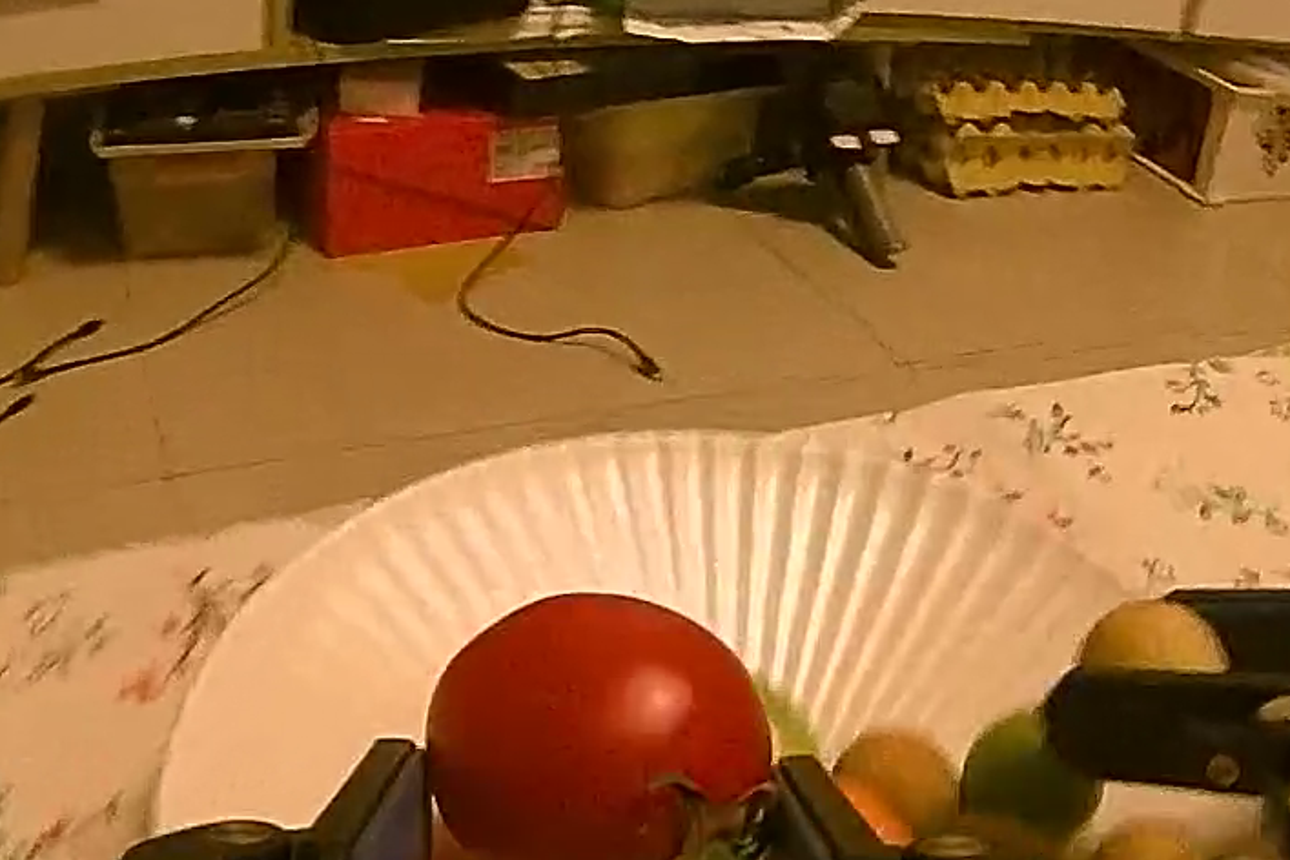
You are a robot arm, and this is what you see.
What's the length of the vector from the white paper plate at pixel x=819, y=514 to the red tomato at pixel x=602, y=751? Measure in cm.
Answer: 17.4 centimeters
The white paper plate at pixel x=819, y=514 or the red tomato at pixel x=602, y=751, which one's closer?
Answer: the red tomato
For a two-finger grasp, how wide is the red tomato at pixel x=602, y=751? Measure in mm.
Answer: 35 millimeters
